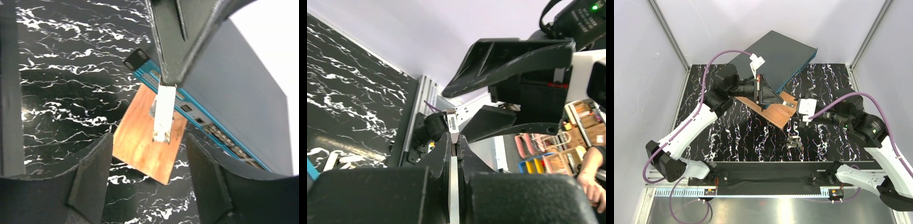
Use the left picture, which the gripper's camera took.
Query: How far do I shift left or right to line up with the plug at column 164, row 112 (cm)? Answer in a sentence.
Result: The side offset from the fingertips to the plug at column 164, row 112 works out to 1.2 centimeters right.
